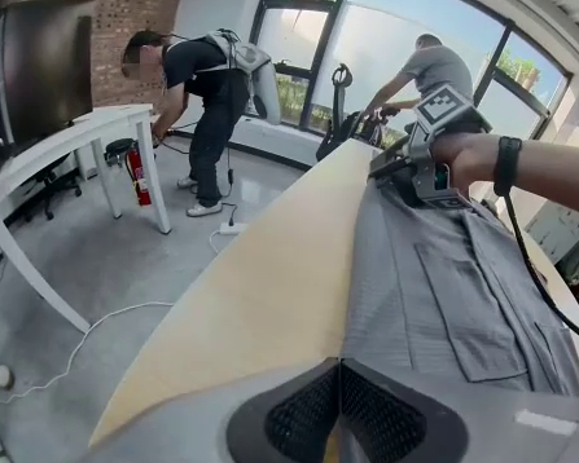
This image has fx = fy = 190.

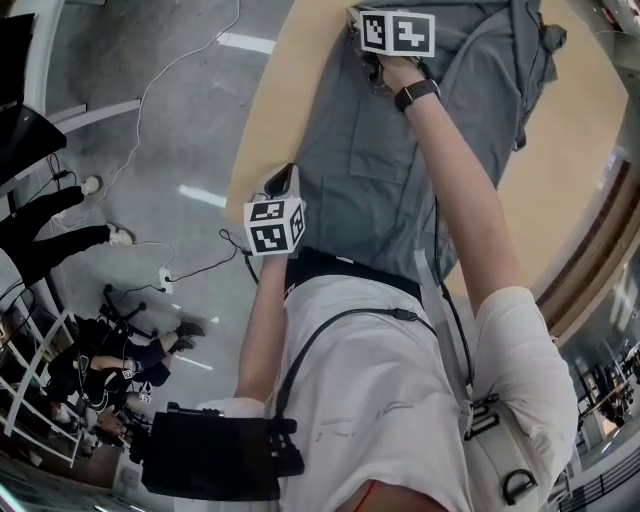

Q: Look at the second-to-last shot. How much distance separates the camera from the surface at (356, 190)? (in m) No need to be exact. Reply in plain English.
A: 0.4 metres or so.
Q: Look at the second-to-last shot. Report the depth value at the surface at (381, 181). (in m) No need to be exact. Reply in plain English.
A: Close to 0.3 metres.
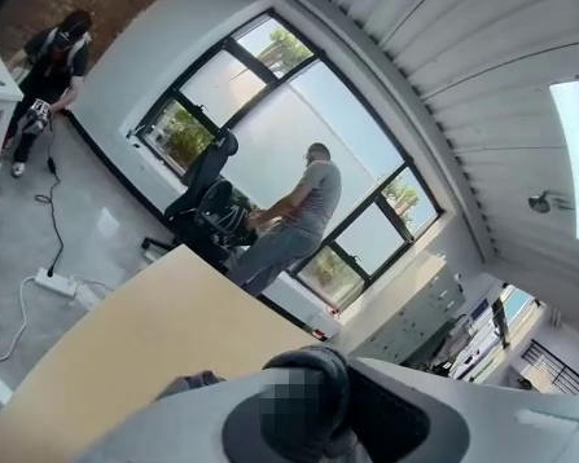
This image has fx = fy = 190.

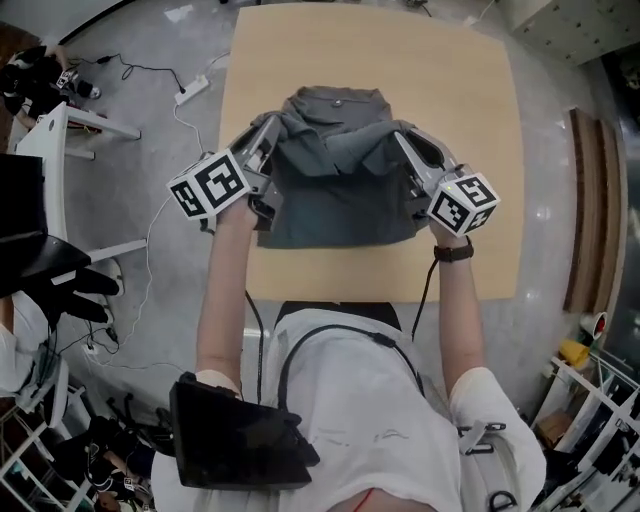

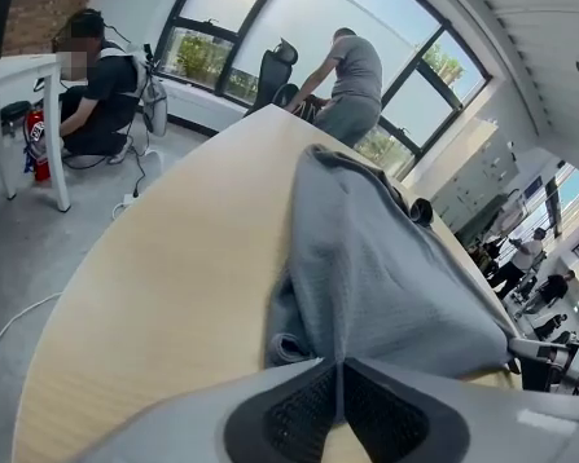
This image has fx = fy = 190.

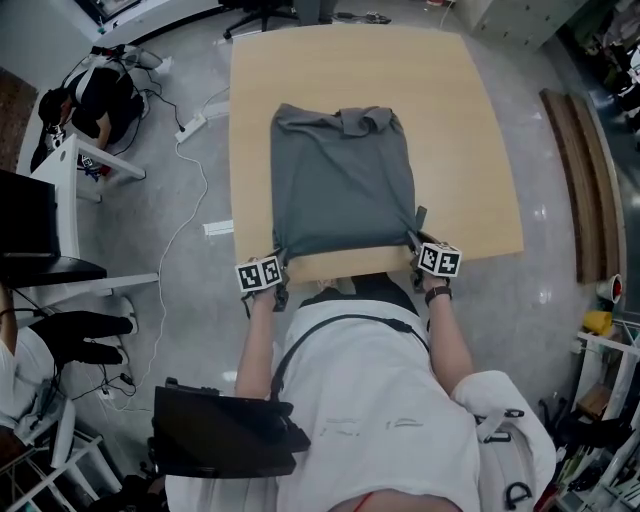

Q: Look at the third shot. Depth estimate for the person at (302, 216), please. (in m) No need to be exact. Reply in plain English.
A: Estimated at 1.3 metres.
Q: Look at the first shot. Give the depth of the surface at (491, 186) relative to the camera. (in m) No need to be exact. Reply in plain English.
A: About 1.6 metres.
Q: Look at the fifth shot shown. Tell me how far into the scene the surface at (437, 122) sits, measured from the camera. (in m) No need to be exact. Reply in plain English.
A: The camera is 2.0 metres from the surface at (437, 122).
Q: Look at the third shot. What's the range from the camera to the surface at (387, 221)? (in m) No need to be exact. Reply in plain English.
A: Looks like 2.3 metres.
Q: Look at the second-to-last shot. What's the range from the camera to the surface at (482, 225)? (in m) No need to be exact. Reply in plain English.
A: Looks like 2.1 metres.
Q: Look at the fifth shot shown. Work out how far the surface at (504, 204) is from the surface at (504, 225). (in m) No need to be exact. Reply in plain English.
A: It comes to 0.3 metres.
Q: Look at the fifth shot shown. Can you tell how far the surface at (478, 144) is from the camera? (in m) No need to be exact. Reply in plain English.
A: The camera is 1.4 metres from the surface at (478, 144).
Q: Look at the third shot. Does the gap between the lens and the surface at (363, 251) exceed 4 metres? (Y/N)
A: N
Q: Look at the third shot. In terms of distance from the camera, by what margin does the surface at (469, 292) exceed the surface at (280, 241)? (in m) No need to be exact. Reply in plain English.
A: Something like 0.9 metres.
